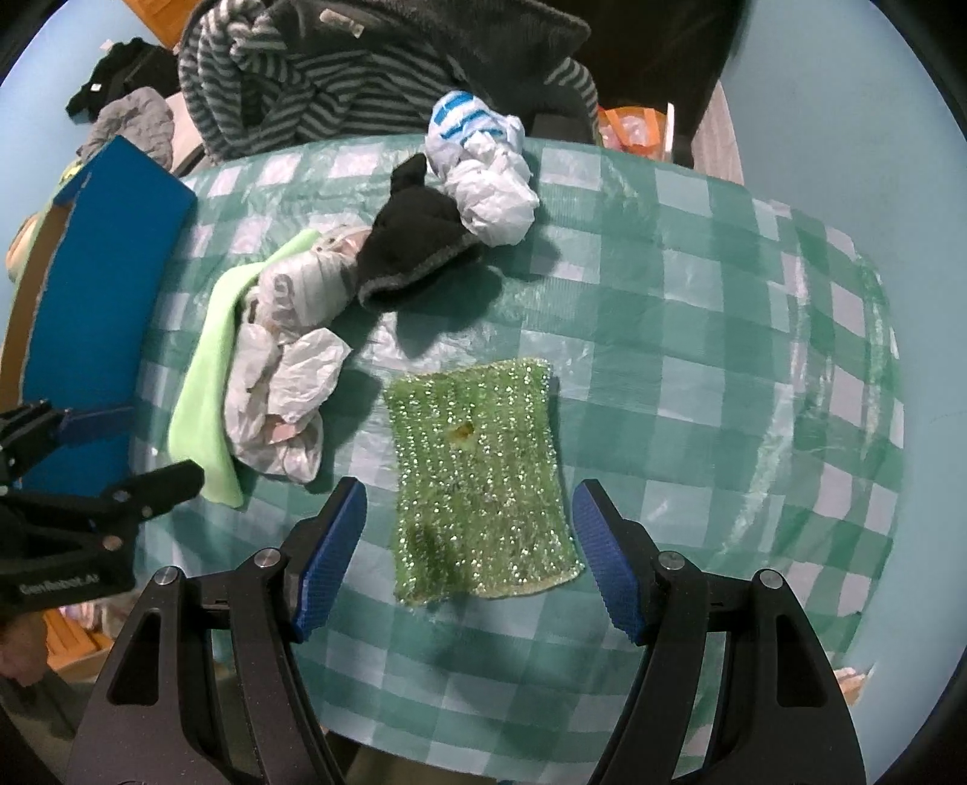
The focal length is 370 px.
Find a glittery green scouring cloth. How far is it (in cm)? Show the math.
Position in the image: (481, 524)
Edge pixels: (398, 496), (557, 470)
Size in the image = √((557 - 398)² + (496 - 470)²) = 161 px
Physical size ≈ 6.8 cm
Depth = focal length × physical size / size in the image = 370 × 6.8 / 161 = 15.6 cm
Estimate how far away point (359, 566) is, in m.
0.168
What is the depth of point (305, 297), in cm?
15.4
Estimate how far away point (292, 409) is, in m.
0.153
